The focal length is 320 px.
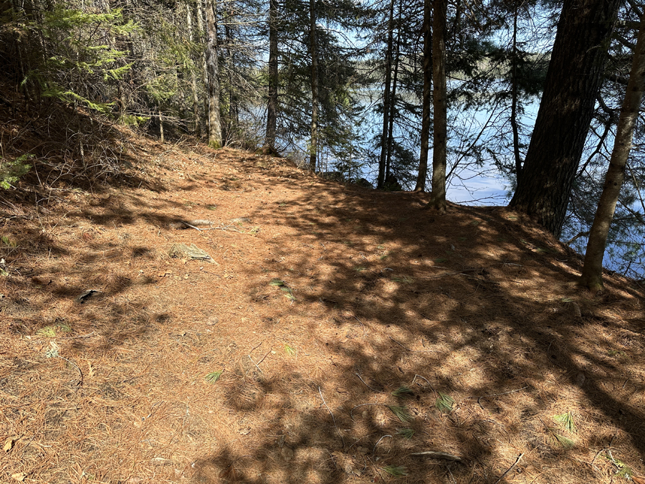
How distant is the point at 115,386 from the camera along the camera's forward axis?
239 cm

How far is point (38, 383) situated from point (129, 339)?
0.63 metres

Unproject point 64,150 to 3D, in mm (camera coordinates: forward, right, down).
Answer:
(4746, -3789, -1349)

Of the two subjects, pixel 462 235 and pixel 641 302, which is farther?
pixel 462 235

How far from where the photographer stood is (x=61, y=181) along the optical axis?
4418 millimetres

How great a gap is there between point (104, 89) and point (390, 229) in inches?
221

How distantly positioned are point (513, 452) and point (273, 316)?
2241 millimetres

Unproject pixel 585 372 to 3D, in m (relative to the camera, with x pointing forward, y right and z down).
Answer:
(2.74, 2.23, 1.11)

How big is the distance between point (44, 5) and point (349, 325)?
5.97 m

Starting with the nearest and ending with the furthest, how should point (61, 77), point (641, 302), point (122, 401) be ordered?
point (122, 401)
point (641, 302)
point (61, 77)

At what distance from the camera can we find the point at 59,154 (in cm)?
470

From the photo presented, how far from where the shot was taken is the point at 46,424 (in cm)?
205

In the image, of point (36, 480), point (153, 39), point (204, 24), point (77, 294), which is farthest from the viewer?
point (204, 24)

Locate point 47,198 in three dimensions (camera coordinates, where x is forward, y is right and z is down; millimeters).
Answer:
(4012, -3417, -543)

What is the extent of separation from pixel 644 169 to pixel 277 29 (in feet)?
38.0

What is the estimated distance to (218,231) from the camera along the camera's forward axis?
4996mm

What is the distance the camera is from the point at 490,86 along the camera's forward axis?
8.81 metres

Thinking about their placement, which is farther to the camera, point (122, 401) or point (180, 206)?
point (180, 206)

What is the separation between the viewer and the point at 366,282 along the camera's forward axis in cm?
407

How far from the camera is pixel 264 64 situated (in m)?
12.7

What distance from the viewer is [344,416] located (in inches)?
96.5

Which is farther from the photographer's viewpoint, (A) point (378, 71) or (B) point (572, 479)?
(A) point (378, 71)

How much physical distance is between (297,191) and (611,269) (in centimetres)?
590
